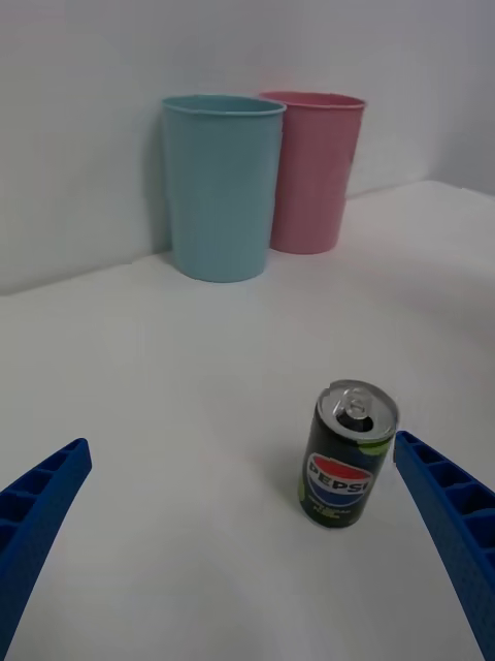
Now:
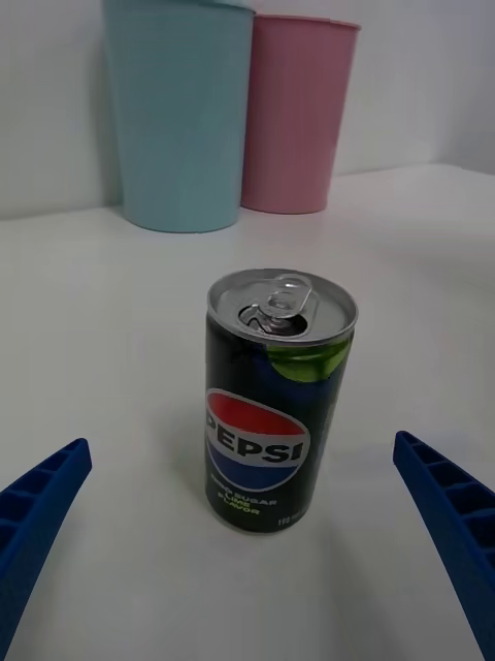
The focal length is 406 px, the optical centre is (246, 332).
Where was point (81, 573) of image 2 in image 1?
[242, 557]
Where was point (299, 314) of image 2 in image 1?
[368, 416]
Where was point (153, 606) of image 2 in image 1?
[287, 572]
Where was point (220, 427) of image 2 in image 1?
[321, 473]
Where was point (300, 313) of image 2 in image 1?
[368, 415]
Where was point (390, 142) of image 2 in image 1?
[387, 168]
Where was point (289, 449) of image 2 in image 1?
[361, 485]
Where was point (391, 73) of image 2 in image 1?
[388, 112]
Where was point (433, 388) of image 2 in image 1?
[434, 421]
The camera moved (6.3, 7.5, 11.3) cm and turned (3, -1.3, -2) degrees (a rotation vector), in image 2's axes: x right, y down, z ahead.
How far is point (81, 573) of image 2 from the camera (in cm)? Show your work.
Match in image 1: (242, 557)
Lens distortion: small
With the camera's turn undone = (242, 557) rotated by (-3, 1.3, 2) degrees = (243, 585)
Shift in x = 243 - 81 = 162 px
Pixels from centre = 243 - 246 = -3 px
Depth = (focal length × move right - pixels from centre × move ahead) / shift = (406 × 6.3 - (-3) × 11.3) / 162 = (2557.8 - (-33.9)) / 162 = 2591.7 / 162 = 16.0 cm
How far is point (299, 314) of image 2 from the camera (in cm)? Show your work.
Match in image 1: (368, 416)
Lens distortion: small
With the camera's turn undone = (368, 416) rotated by (-3, 1.3, 2) degrees = (376, 444)
Shift in y = 444 - 314 = 130 px
Pixels from centre = 444 - 332 = 112 px
Depth = (focal length × move down - pixels from centre × move ahead) / shift = (406 × 7.5 - 112 × 11.3) / 130 = (3045 - 1265.6) / 130 = 1779.4 / 130 = 13.7 cm
